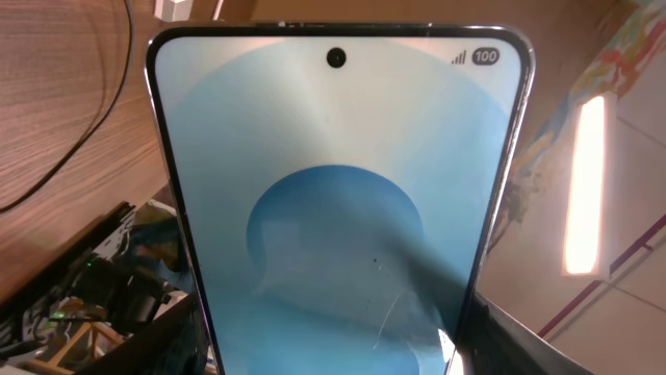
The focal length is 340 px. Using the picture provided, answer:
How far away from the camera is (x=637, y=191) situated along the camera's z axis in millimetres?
2072

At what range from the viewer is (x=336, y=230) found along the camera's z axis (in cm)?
8.0

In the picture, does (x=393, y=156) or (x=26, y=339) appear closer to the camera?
(x=393, y=156)

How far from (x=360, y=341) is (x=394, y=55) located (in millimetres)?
74

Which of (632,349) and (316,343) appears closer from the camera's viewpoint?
(316,343)

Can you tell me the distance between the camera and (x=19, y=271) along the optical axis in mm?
403

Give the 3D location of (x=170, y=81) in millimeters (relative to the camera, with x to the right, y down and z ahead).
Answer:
(-32, -21, 66)

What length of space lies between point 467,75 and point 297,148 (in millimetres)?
36

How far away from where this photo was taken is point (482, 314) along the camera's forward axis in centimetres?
7.8

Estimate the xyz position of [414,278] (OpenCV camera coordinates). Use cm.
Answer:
(2.0, 2.3, 8.5)

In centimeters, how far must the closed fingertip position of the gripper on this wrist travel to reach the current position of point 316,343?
1.1

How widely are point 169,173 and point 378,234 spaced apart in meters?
0.05

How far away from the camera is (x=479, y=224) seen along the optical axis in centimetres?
7.8

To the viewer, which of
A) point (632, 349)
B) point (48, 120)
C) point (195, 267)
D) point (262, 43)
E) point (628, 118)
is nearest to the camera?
point (262, 43)

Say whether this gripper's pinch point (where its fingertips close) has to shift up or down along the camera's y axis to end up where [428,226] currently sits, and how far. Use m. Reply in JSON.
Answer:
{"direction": "up", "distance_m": 0.025}

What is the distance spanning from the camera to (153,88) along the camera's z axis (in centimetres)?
6.6

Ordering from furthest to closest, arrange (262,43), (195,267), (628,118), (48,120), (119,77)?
1. (628,118)
2. (119,77)
3. (48,120)
4. (195,267)
5. (262,43)

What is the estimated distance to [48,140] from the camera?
34.7 cm

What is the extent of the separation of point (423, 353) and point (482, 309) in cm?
2.5

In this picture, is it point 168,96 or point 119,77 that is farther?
point 119,77

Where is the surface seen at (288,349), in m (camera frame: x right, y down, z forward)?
(-0.013, 0.045, 0.095)

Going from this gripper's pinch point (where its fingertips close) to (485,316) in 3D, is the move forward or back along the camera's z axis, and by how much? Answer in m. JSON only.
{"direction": "back", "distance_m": 0.019}

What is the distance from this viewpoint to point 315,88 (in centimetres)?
6.6

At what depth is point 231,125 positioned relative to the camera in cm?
6.9

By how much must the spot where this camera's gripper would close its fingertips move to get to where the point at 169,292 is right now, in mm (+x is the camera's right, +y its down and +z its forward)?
(-240, 118, 396)

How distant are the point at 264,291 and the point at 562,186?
264.5cm

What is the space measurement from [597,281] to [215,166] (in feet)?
9.40
